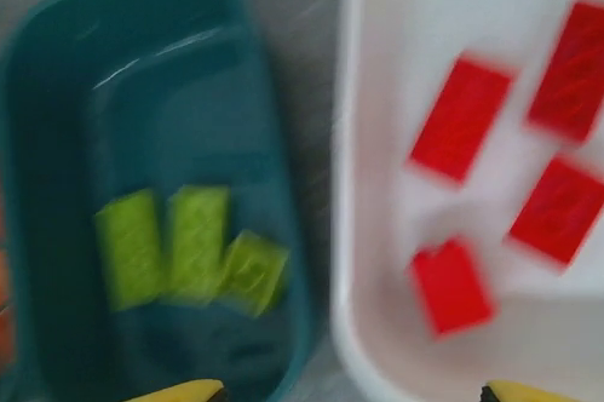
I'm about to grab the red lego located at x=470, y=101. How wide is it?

3.0 cm

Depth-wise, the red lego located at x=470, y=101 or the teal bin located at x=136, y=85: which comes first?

the red lego

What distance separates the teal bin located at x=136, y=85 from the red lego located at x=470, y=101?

22.1 cm

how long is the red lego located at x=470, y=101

5.9 cm

